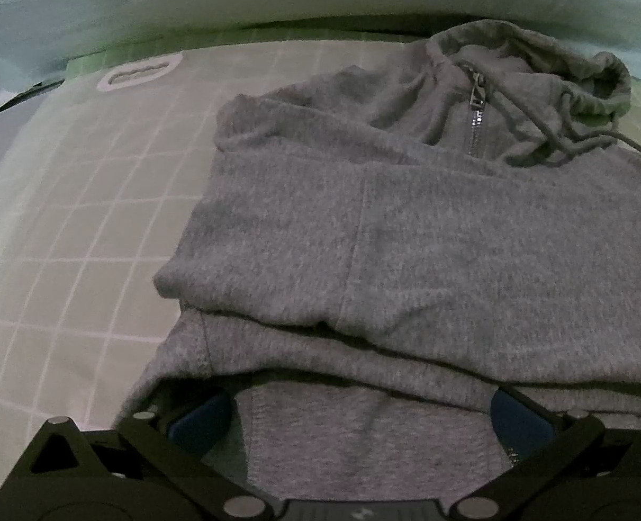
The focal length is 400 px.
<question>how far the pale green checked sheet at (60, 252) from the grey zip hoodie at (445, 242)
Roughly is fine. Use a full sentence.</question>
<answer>The vector from the pale green checked sheet at (60, 252) to the grey zip hoodie at (445, 242) has a length of 23 cm.</answer>
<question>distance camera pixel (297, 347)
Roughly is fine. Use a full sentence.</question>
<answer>Looking through the camera, pixel (297, 347) is about 14 cm away.</answer>
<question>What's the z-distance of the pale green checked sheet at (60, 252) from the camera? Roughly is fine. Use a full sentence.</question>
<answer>Seen from the camera, the pale green checked sheet at (60, 252) lies at a depth of 21 cm.</answer>
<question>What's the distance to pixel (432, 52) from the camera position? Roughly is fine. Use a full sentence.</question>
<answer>The camera is separated from pixel (432, 52) by 28 cm.</answer>
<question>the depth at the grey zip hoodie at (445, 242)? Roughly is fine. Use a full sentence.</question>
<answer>The grey zip hoodie at (445, 242) lies at roughly 17 cm from the camera.</answer>
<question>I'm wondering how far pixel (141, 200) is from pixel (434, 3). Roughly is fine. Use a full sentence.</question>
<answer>The 3D distance between pixel (434, 3) and pixel (141, 200) comes to 31 cm.</answer>
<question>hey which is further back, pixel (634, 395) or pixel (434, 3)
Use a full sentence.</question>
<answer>From the camera's viewpoint, the farther of pixel (634, 395) and pixel (434, 3) is pixel (434, 3).</answer>
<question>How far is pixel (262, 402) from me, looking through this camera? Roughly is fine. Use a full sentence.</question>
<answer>Pixel (262, 402) sits 14 cm from the camera.</answer>
